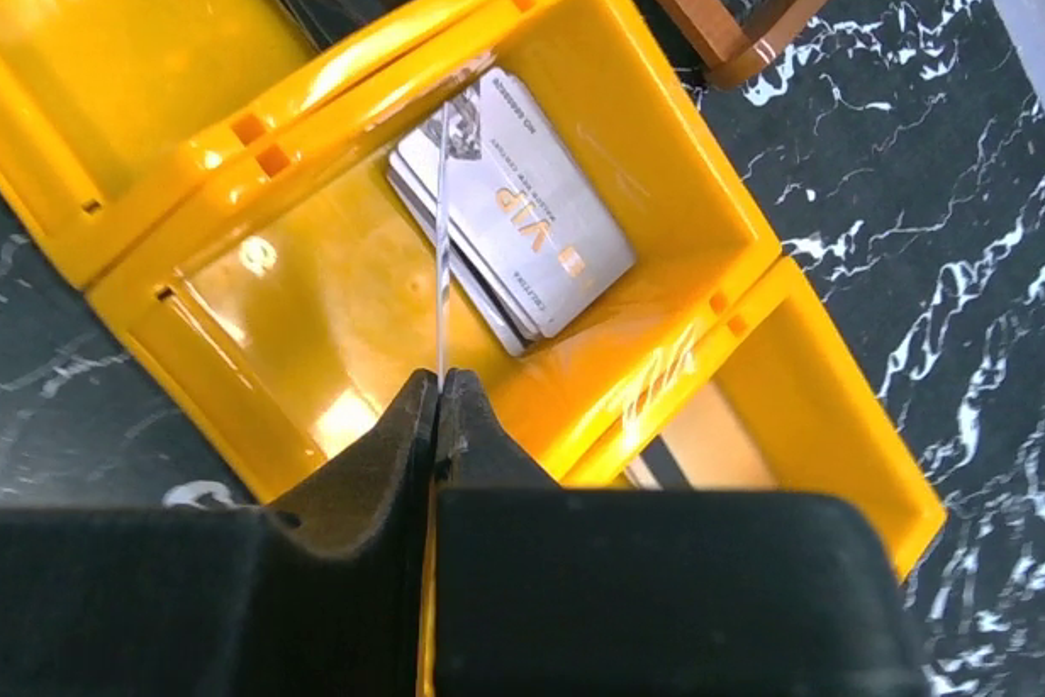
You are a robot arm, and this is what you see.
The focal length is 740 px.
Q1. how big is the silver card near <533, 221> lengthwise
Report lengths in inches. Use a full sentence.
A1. Based on the photo, the length of the silver card near <533, 221> is estimated at 3.7 inches.

